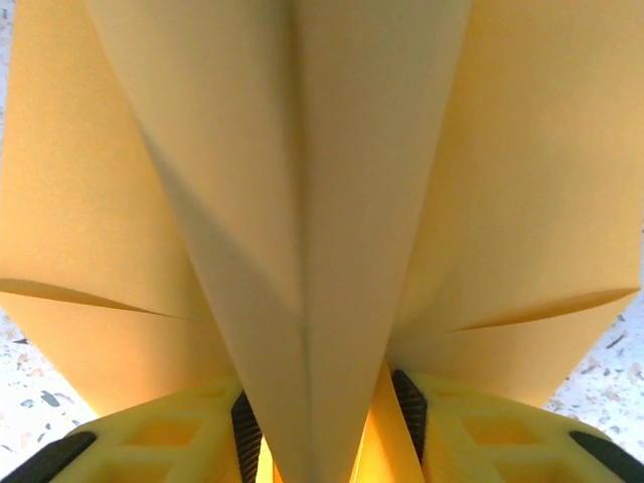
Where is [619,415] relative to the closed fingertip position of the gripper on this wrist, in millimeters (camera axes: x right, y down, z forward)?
(70, 6, 1)

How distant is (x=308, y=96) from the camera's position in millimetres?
61

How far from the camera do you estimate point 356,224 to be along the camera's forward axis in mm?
67

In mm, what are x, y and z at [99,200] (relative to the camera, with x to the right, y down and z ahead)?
(-43, -9, 74)

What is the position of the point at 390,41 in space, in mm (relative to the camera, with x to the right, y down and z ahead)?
(10, -32, 61)

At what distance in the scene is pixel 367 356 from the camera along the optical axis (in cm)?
7.4

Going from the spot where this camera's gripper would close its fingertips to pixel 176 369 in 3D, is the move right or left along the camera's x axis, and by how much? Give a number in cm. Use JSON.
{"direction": "left", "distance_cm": 3.4}

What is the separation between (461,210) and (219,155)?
0.05 meters

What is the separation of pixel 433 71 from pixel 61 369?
0.10 meters

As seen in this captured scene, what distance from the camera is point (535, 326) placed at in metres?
0.09

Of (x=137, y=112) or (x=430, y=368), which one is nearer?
(x=137, y=112)

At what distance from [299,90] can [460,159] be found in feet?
0.11

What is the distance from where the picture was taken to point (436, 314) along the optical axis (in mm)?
84

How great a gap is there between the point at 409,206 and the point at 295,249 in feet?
0.07

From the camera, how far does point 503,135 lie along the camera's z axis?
75 mm

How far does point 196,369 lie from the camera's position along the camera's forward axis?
0.284ft

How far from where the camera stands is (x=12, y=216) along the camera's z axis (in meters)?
0.07

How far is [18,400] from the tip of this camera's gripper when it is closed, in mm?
77

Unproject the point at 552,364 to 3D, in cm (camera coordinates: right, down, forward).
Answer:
(5.2, 2.7, 8.9)

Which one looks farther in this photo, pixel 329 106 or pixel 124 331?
pixel 124 331

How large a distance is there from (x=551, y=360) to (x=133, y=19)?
0.10 metres

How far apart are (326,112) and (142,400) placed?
0.08 m

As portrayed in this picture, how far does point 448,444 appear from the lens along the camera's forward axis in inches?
2.38

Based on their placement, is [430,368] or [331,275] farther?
[430,368]
